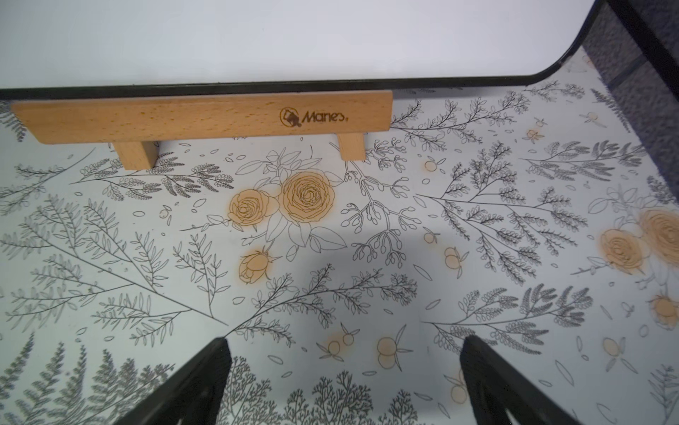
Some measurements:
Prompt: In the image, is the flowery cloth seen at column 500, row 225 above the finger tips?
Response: Yes.

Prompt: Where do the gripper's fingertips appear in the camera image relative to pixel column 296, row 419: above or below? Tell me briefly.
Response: The gripper's fingertips appear above pixel column 296, row 419 in the camera image.

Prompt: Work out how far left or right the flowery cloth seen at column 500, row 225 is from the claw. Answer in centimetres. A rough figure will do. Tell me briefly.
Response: Maybe 11 centimetres to the right.

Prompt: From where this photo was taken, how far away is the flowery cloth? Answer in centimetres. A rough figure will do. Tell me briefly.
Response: I'd say 17 centimetres.

